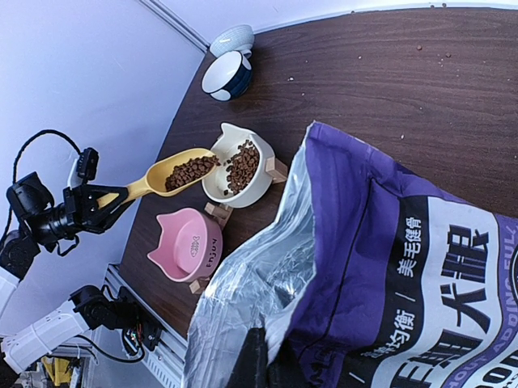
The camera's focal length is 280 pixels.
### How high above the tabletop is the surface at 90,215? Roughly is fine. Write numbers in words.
twenty centimetres

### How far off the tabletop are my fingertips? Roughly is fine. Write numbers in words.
twenty-five centimetres

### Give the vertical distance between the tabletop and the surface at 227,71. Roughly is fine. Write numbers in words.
six centimetres

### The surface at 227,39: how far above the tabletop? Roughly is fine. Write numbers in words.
eight centimetres

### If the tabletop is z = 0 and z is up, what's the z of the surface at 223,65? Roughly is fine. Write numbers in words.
six centimetres

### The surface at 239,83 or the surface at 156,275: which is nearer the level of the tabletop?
the surface at 156,275

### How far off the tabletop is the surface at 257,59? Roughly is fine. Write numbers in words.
zero centimetres

